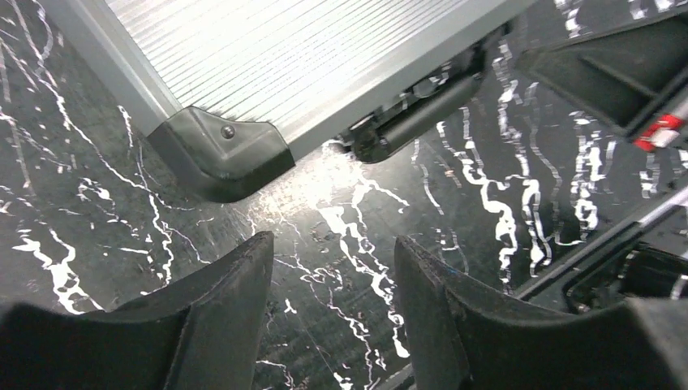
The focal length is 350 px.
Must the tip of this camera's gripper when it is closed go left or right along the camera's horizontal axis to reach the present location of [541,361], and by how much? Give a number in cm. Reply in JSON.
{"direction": "right", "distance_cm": 3.0}

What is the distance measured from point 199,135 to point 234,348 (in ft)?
0.310

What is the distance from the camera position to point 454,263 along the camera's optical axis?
1.127 ft

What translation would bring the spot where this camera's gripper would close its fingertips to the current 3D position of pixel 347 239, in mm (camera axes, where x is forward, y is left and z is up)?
(151, -11, -17)

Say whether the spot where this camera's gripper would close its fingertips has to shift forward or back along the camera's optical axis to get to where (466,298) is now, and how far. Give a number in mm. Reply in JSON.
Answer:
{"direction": "back", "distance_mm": 70}

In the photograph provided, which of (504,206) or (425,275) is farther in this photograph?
(504,206)

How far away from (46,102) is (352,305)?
26.9cm

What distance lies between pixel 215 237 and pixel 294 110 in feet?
0.474

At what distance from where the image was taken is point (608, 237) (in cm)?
40.5

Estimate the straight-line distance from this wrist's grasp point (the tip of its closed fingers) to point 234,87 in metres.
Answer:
0.079

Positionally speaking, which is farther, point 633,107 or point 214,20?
point 633,107

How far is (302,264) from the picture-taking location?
0.293 m

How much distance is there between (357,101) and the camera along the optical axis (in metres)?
0.171

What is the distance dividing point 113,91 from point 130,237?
13.6cm

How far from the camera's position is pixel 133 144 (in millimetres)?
234

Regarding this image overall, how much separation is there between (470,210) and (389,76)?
20.5 centimetres

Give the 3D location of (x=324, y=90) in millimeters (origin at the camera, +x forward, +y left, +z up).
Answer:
(165, 6, 51)

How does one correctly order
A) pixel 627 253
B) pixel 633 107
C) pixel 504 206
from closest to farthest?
pixel 633 107
pixel 504 206
pixel 627 253

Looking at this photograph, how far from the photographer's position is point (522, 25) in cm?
30.8

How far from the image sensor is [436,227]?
32.7 cm

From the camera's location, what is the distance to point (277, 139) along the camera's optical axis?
0.162 m

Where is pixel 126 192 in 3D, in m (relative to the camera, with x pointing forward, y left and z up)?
(0.240, 0.145, 0.004)

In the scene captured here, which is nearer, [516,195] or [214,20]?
[214,20]

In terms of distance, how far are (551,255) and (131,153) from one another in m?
0.414

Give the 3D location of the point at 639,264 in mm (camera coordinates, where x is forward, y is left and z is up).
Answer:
(397, -346, -76)

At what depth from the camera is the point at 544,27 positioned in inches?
12.39

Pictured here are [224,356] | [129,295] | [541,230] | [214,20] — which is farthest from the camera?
[541,230]
